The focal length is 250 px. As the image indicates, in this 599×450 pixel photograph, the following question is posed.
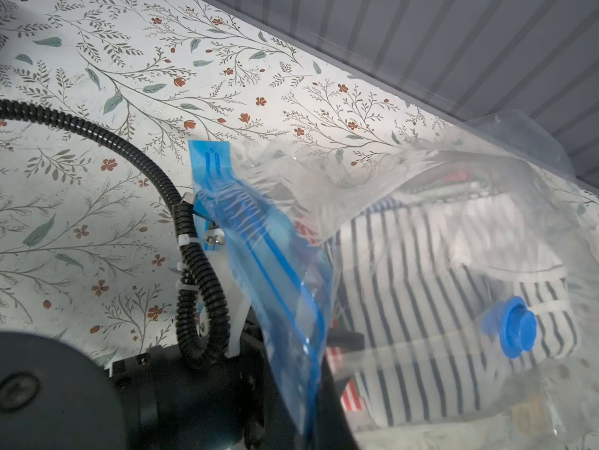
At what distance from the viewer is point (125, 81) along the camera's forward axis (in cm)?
35.4

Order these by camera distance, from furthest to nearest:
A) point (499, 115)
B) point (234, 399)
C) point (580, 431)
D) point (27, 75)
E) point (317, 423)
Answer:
point (499, 115), point (27, 75), point (580, 431), point (234, 399), point (317, 423)

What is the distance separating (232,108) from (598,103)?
0.563 m

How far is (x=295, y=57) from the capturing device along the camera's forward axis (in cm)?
43.1

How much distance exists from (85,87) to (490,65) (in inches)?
23.28

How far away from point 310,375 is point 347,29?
50.6 cm

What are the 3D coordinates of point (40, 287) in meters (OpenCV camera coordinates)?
(-0.245, 0.056, 0.253)

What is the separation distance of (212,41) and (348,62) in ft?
0.795

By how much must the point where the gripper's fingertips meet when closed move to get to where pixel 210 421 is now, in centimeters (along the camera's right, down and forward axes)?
(-4.7, 3.7, 2.7)

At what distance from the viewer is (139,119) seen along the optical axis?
336 mm

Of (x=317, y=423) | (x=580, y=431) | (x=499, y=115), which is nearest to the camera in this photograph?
(x=317, y=423)

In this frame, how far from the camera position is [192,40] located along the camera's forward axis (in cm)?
40.4

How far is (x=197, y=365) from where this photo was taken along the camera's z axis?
0.131 metres

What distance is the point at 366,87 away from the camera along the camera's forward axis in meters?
0.435

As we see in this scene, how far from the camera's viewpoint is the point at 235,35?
42.5cm

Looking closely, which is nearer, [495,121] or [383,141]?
[383,141]

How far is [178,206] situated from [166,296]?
0.511 ft

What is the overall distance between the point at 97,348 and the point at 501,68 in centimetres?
62.3

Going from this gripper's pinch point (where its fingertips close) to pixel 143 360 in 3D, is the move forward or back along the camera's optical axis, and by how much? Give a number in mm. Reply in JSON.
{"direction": "forward", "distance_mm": 35}

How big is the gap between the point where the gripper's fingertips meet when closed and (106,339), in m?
0.243

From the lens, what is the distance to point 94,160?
0.307 metres

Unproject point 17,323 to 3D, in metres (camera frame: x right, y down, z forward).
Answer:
(-0.252, 0.082, 0.240)

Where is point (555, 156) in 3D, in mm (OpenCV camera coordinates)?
(465, -116, 431)

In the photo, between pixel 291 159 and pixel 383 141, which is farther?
pixel 383 141

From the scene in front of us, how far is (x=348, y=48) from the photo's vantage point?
45.1 cm

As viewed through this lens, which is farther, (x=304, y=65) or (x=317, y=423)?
(x=304, y=65)

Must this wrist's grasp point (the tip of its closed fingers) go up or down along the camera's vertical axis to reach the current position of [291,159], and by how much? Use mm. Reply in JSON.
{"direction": "up", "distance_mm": 135}
